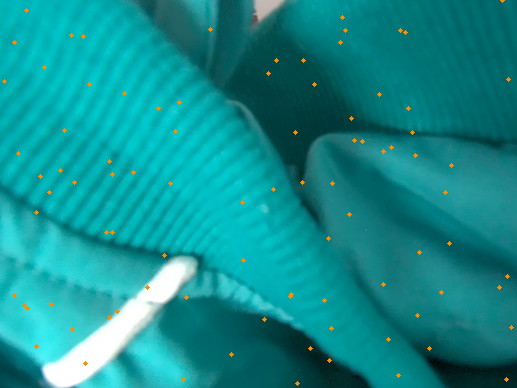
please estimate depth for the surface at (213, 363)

Around 6.2 cm

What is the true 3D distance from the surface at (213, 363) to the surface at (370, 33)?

Around 6.5 cm

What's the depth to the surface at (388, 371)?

Around 5.9 cm

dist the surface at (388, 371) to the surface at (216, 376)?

Around 3.3 cm

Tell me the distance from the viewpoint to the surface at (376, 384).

Around 5.9 cm

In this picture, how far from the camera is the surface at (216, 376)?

Around 6.2 cm

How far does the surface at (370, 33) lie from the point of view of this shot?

Around 5.4 cm

